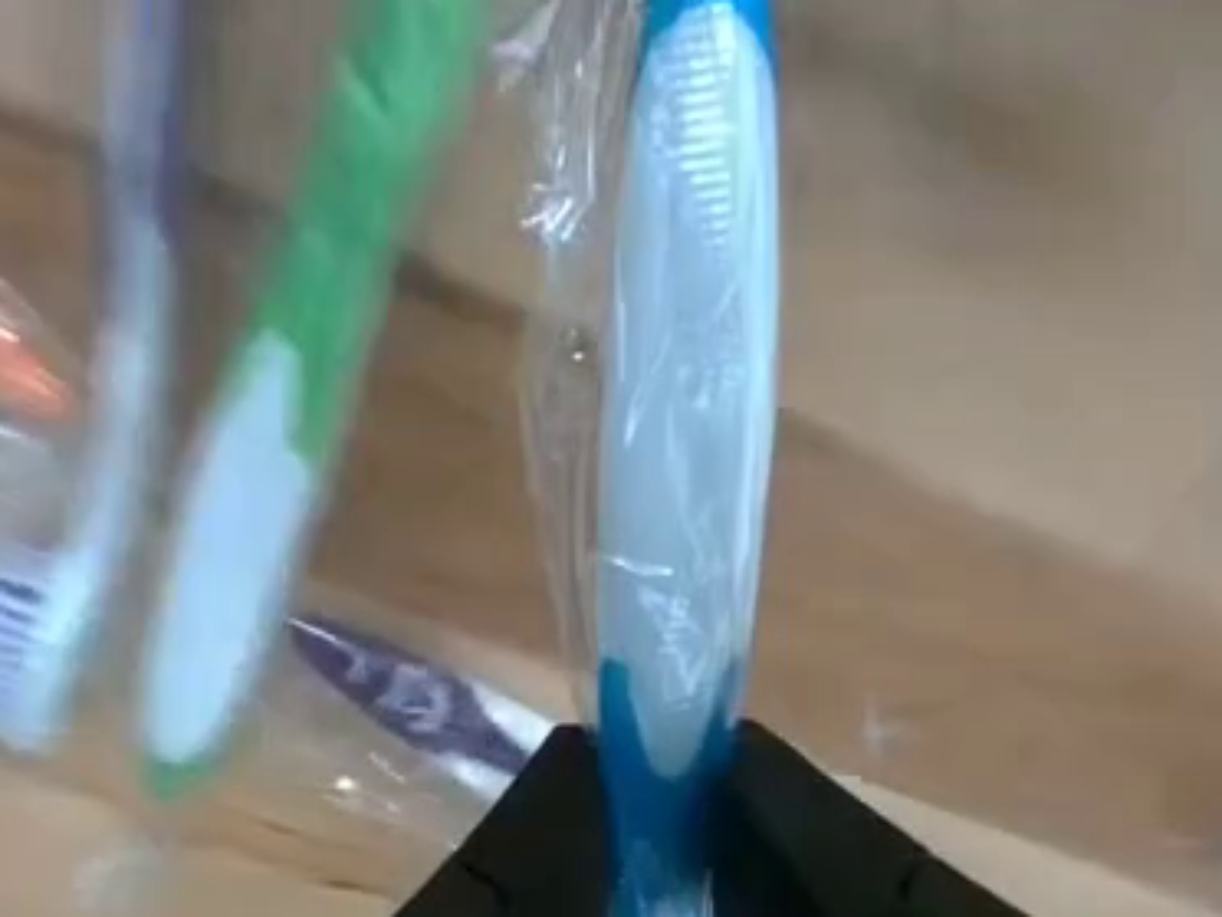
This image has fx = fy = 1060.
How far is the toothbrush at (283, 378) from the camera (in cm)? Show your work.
True size: about 1.5 cm
Opposite edges: (231, 359), (348, 401)
Size in the image = sqrt((348 - 231)^2 + (401 - 359)^2) = 124 px
Depth = focal length * true size / size in the image = 1060 * 1.5 / 124 = 12.8 cm
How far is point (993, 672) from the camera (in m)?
0.14
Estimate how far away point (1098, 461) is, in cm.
12.9
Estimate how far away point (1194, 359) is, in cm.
12.2
